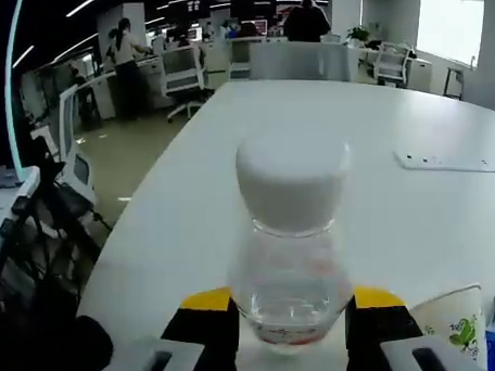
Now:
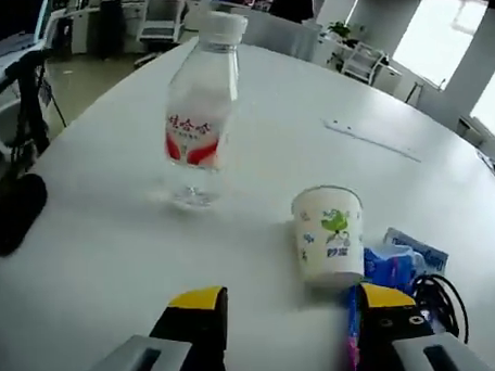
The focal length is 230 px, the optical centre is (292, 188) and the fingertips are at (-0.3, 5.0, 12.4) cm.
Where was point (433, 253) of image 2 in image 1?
out of view
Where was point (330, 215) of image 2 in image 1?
[459, 327]
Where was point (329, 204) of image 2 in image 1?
[455, 314]
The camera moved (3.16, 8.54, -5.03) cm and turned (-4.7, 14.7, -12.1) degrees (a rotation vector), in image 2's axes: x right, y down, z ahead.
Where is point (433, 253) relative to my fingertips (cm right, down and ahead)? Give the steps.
Same point in image 1: out of view, so can't triangulate
Depth by eye ≈ 24.7 cm
Right of the camera ≈ 18.2 cm
Down from the camera ≈ 8.4 cm
Offset = (right, down, depth) − fingertips = (18.2, 8.4, 24.7) − (-0.3, 5.0, 12.4) = (18.5, 3.4, 12.3) cm
Between the fingers? no
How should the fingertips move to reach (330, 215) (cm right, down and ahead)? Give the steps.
Same point in image 1: (459, 327)
Lens distortion: too large to triangulate
Depth by eye ≈ 19.1 cm
Right of the camera = (x − centre x) × depth ÷ focal length = (330 − 292) × 19.1 ÷ 230 = 3.2 cm
Down from the camera = (y − centre y) × depth ÷ focal length = (215 − 188) × 19.1 ÷ 230 = 2.2 cm
Offset = (right, down, depth) − fingertips = (3.2, 2.2, 19.1) − (-0.3, 5.0, 12.4) = (3.5, -2.8, 6.7) cm
Between the fingers? no
